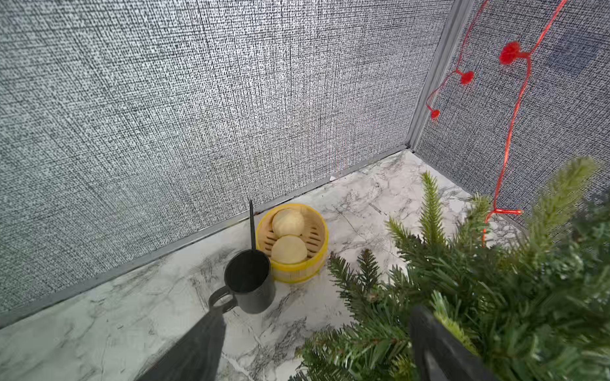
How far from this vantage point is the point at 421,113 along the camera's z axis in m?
0.76

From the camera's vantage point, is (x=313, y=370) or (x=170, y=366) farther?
(x=313, y=370)

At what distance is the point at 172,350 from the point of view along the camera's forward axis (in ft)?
0.22

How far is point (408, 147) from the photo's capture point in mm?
824

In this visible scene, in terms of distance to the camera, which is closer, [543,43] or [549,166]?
[543,43]

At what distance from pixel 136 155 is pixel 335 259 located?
1.317 ft

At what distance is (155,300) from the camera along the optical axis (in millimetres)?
443

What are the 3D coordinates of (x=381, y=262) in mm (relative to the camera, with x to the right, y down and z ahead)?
(176, 154, 499)

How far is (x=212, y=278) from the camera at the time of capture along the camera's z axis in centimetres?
47.4

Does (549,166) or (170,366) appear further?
(549,166)

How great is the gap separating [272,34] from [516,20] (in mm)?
566

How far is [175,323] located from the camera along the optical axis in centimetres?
41.6

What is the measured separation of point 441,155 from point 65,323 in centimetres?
102.9

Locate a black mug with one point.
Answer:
(250,284)

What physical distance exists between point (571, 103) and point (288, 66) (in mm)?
623

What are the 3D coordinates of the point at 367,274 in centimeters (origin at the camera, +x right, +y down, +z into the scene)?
(7.8, 9.7, 26.8)

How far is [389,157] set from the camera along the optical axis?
2.467 feet

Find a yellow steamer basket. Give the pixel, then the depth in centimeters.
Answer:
(322,243), 49.1 centimeters

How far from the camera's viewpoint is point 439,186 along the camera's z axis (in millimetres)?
659
